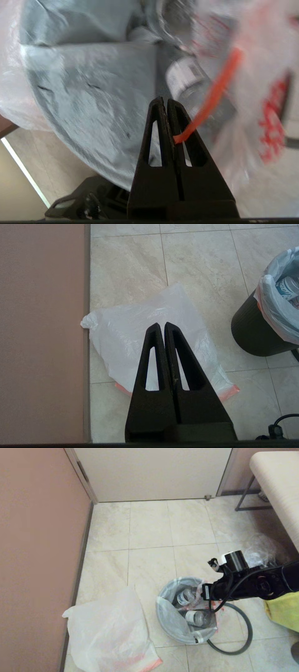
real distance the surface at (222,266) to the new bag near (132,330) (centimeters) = 53
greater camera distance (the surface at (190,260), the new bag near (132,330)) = surface at (190,260)
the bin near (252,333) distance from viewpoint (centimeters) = 61
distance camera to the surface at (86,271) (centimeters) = 75
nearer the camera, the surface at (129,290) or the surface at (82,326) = surface at (82,326)
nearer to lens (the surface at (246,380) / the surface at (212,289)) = surface at (246,380)
